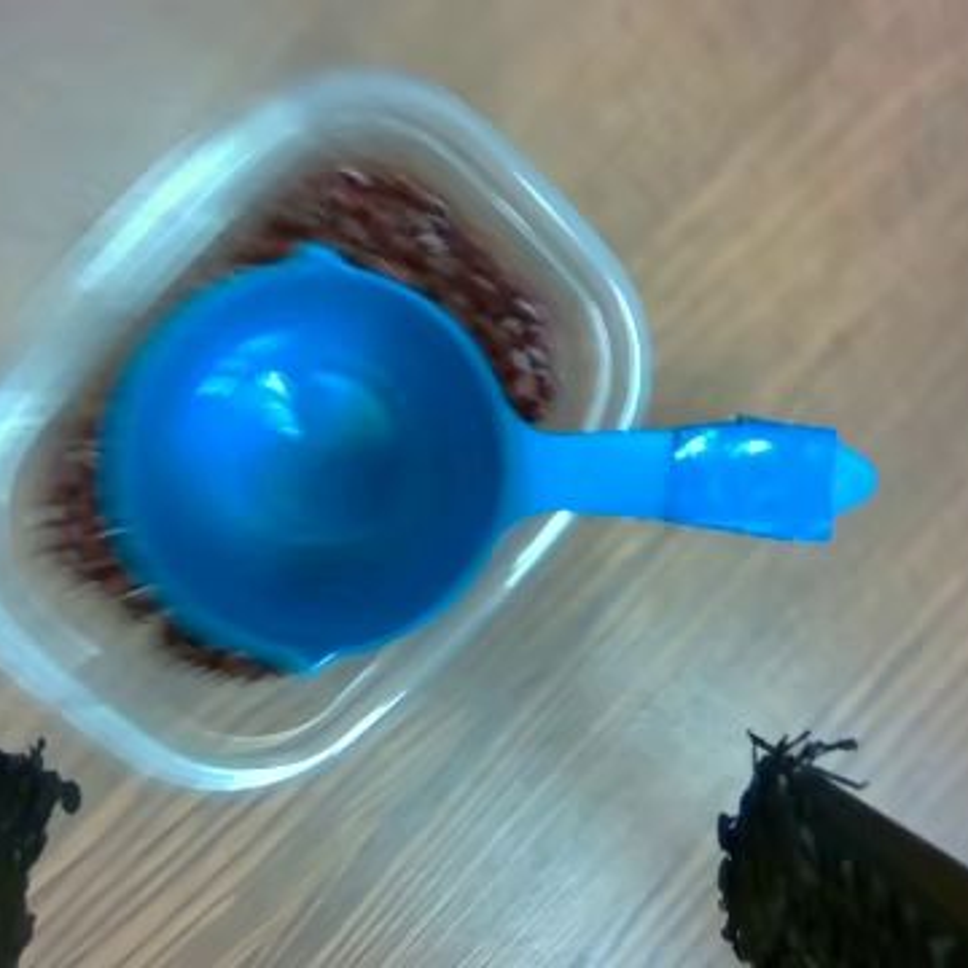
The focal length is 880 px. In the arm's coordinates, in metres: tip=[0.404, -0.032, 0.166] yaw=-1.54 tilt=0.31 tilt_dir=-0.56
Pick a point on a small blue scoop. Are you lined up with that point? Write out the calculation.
Small blue scoop: pixel (326, 461)
Spot straight below the gripper: (308, 523)
Offset right in the image ≈ 0.005 m
Offset up in the image ≈ 0.016 m
Image right, in the arm's axes = (cos(yaw), sin(yaw)) = (cos(-1.54), sin(-1.54)) = (0.031, -1.000)
Image up, in the arm's axes = (-sin(yaw), cos(yaw)) = (1.000, 0.031)
Move = offset right · image right + offset up · image up = 0.005 · (0.031, -1.000) + 0.016 · (1.000, 0.031) = (0.016, -0.005) m
Target = tip + move = (0.404, -0.032) + (0.016, -0.005) = (0.420, -0.037) m
Distance to move = √(0.016² + (-0.005)²) = 0.017 m
Lined up (within 0.02 m)? 0.017 < 0.02, so yes
